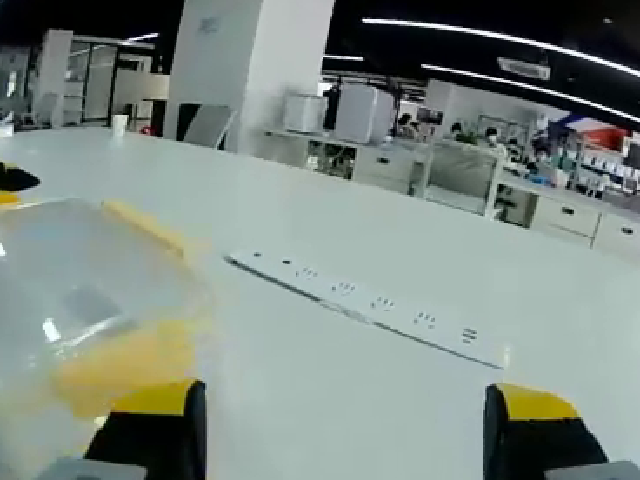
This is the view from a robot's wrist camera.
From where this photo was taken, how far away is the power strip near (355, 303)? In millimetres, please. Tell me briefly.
The distance from the camera to the power strip near (355, 303) is 328 millimetres.
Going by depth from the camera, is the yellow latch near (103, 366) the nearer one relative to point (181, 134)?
Yes.
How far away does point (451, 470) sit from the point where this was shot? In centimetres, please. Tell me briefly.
Point (451, 470) sits 16.2 centimetres from the camera.
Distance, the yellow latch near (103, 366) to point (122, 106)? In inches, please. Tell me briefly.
Measured in 3D, the distance from the yellow latch near (103, 366) to point (122, 106) is 286.7 inches.
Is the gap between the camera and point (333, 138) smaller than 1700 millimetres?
No.
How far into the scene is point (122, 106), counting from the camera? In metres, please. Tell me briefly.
Point (122, 106) appears at a camera distance of 5.869 metres.
